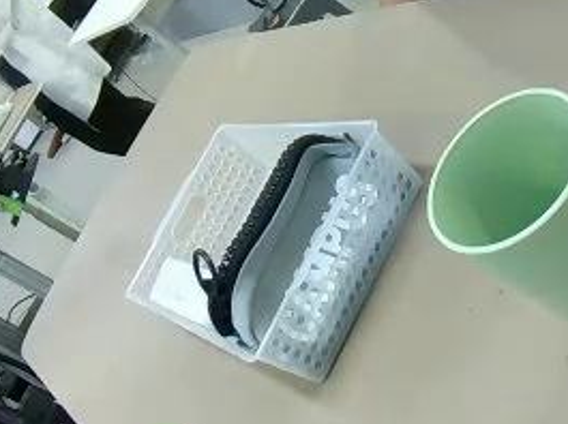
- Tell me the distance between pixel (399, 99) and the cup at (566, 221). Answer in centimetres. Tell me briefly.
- Roughly 43.4 centimetres.
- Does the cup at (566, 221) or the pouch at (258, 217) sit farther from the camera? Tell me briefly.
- The pouch is further.
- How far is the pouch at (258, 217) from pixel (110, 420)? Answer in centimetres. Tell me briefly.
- Somewhere around 38.2 centimetres.
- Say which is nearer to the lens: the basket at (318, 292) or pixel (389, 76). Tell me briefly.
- That's the basket at (318, 292).
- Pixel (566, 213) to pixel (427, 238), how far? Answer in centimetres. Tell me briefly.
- I'd say 29.8 centimetres.
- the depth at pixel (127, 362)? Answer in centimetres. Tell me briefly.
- I'd say 87.8 centimetres.
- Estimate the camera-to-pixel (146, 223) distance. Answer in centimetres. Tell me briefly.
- 104.6 centimetres or so.
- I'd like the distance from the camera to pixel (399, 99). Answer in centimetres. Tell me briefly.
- I'd say 71.9 centimetres.
